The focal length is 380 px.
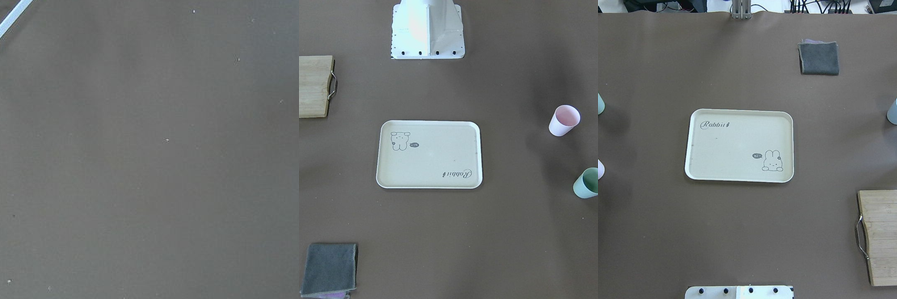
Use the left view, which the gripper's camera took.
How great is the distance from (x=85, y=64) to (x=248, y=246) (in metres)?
0.241

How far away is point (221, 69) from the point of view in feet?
1.227

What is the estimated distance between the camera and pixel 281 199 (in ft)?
1.215

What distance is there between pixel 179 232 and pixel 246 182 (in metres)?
0.083

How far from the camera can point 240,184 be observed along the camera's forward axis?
1.214 ft

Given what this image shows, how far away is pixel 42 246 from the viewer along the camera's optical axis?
364 mm

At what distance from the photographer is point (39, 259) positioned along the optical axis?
363 mm

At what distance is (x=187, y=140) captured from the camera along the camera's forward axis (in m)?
0.371

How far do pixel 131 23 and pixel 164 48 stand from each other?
0.137ft

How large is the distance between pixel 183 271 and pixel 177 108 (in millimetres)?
160

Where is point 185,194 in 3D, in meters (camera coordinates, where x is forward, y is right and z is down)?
(0.368, 0.035, 0.044)

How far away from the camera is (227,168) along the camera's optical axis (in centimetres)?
37.0

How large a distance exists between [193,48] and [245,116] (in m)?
0.085

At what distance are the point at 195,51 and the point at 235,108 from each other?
2.74 inches

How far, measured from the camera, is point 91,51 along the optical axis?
0.372 m

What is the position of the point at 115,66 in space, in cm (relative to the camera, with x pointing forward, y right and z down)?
(37.2, -3.4, -8.3)

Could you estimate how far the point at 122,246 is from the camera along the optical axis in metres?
0.365

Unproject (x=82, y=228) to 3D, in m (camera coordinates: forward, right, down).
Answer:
(0.365, -0.064, 0.076)
